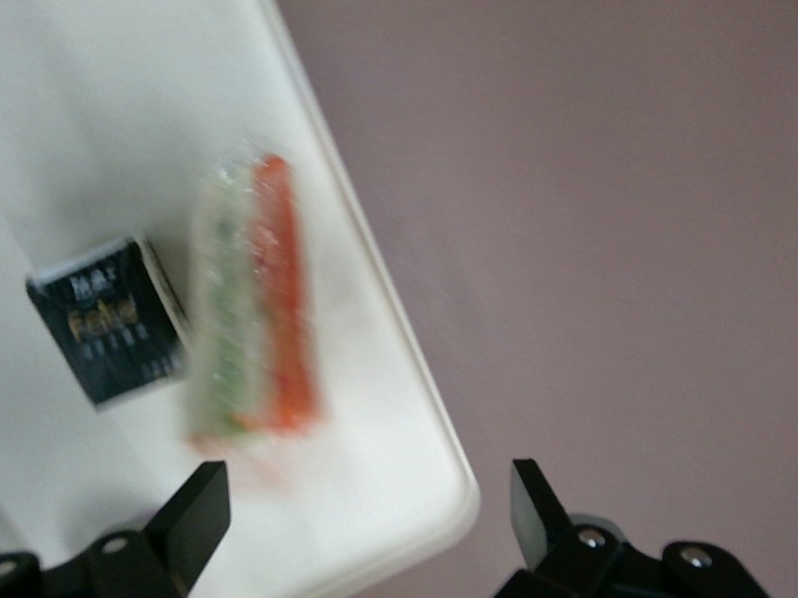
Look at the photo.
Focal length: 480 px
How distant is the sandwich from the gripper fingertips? 4.2 inches
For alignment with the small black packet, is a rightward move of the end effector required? No
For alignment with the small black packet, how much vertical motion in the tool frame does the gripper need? Up: 1.3 inches
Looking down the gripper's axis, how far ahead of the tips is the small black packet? 3.1 inches
